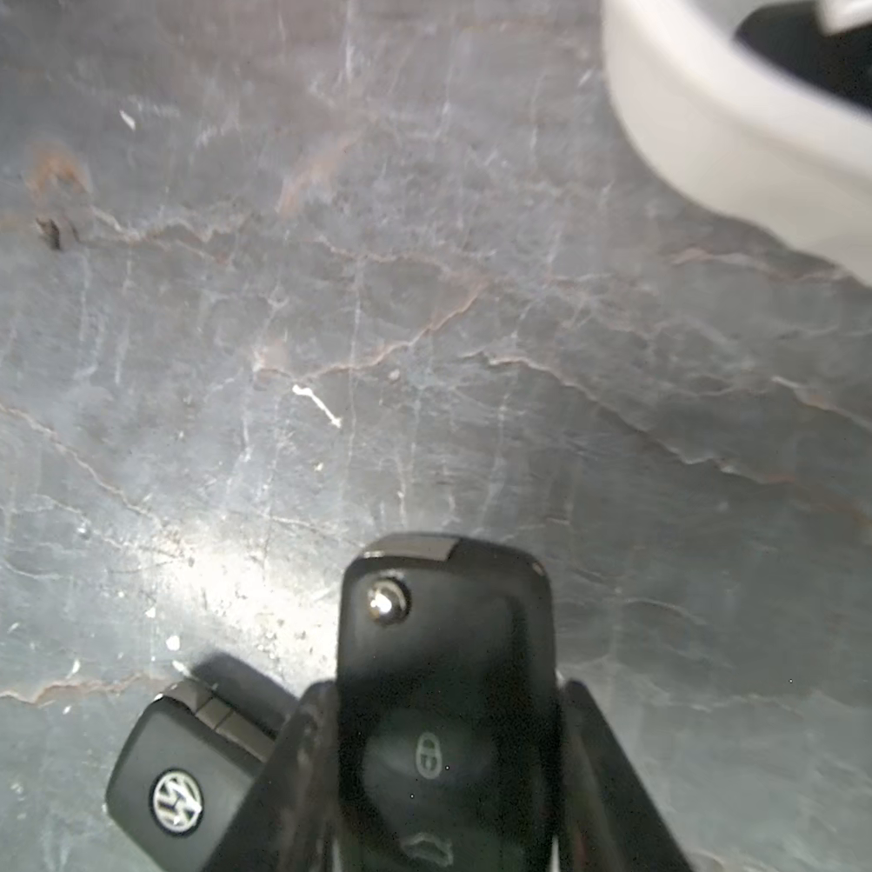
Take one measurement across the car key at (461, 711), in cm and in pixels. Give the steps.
Real span ≈ 3.2 cm
Edge pixels: (339, 711), (557, 711)
Apparent span = 557 - 339 = 218 px
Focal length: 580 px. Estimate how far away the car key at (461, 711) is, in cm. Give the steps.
Depth = focal length * real span / apparent span = 580 * 3.2 / 218 = 8.5 cm
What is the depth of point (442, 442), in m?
0.14
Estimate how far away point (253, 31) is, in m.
0.15
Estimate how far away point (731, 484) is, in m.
0.13
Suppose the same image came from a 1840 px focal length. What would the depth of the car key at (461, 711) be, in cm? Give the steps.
Depth = focal length * real span / apparent span = 1840 * 3.2 / 218 = 27.0 cm
